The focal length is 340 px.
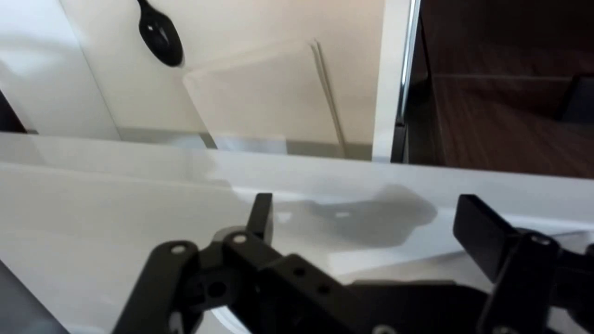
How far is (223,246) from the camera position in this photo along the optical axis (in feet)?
0.36

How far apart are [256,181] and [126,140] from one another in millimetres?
305

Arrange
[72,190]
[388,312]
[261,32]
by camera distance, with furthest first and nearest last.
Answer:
[261,32] > [72,190] > [388,312]

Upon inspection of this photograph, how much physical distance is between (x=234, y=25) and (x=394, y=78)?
160 millimetres

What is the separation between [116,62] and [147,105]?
5.1cm

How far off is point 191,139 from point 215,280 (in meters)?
0.30

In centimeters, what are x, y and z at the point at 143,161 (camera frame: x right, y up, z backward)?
(-9.8, 0.4, -21.4)

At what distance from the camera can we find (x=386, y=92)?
0.710 feet

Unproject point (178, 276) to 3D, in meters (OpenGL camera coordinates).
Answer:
(-0.033, -0.030, -0.094)

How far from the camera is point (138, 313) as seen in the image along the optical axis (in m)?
0.08

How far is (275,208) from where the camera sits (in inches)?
7.20

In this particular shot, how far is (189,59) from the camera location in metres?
0.33

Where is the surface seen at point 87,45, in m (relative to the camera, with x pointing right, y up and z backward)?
(-0.217, 0.127, -0.350)

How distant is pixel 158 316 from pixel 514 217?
14.8 cm

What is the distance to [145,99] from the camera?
1.222ft

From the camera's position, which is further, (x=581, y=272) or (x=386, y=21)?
(x=386, y=21)

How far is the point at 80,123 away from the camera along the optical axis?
0.37 m

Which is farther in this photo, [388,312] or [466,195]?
[466,195]

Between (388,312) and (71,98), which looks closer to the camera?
(388,312)

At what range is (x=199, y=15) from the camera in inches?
11.74

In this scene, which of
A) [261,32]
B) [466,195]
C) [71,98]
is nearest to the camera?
[466,195]

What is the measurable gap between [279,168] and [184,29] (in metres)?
0.19

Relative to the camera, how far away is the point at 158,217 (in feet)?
0.71
